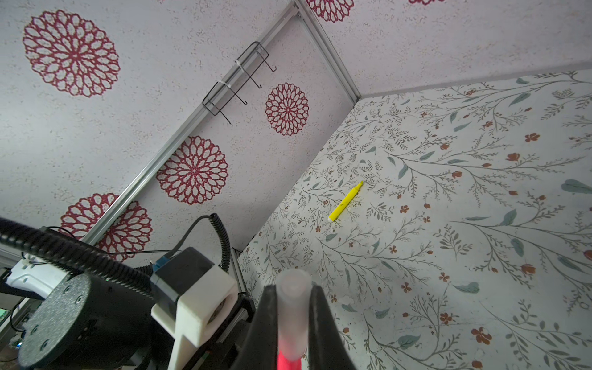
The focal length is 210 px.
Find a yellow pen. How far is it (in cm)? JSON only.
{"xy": [346, 202], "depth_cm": 50.2}
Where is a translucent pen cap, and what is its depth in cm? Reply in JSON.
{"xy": [293, 315], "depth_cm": 8.6}
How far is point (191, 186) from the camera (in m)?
0.665
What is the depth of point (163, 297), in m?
0.128
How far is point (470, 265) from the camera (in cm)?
28.7
